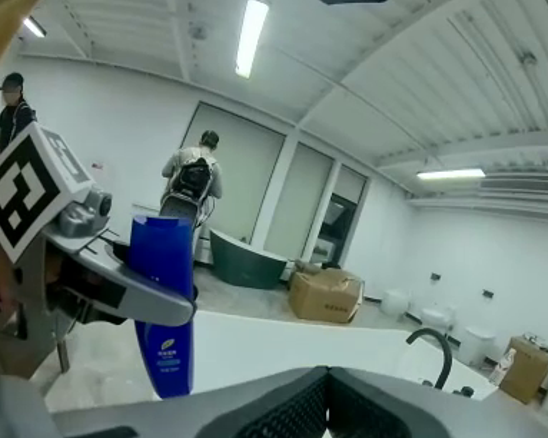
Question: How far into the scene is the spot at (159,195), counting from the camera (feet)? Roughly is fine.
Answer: 11

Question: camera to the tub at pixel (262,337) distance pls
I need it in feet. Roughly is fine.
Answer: 3

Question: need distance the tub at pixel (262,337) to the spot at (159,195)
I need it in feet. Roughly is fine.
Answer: 11

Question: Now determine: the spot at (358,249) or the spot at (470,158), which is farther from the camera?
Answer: spot at (358,249)

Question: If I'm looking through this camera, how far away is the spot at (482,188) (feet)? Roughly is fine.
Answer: 8

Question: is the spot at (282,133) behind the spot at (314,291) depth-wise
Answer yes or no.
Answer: Yes

